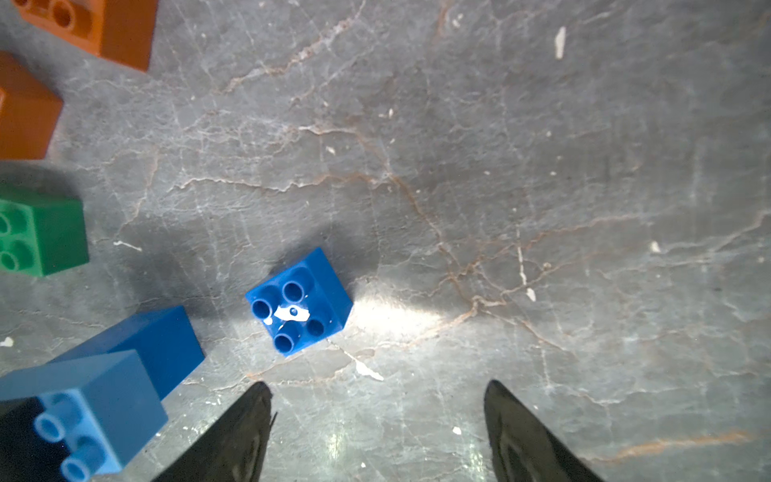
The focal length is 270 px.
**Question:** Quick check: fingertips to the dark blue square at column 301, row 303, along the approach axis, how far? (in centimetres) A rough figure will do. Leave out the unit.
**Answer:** 2

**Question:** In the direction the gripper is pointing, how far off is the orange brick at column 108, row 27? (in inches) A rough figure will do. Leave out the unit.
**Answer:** 2

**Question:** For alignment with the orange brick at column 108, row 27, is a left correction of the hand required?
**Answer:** yep

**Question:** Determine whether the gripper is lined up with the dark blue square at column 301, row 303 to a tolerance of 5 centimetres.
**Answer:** yep

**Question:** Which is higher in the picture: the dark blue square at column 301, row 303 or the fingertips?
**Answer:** the dark blue square at column 301, row 303

